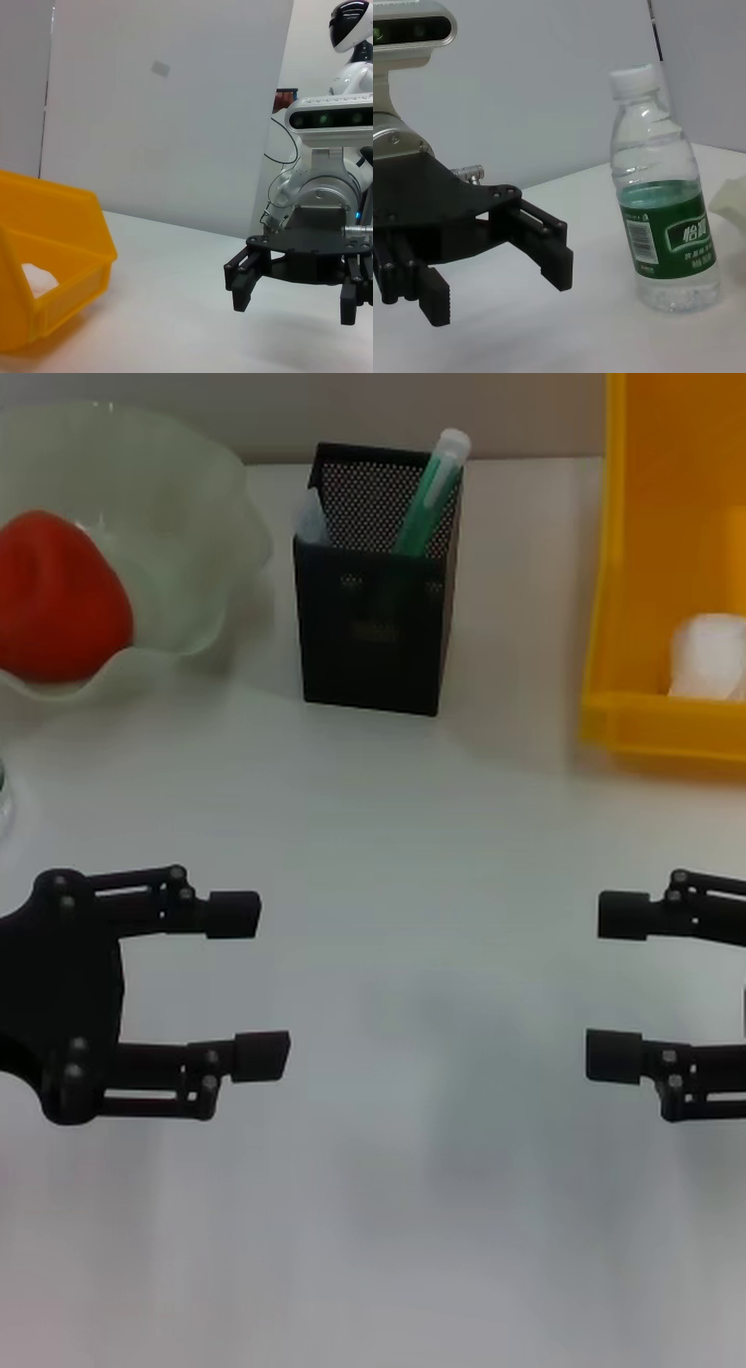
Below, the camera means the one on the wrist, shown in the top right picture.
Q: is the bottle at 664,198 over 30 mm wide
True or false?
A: True.
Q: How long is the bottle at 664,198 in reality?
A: About 177 mm.
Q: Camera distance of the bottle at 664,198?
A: About 465 mm.
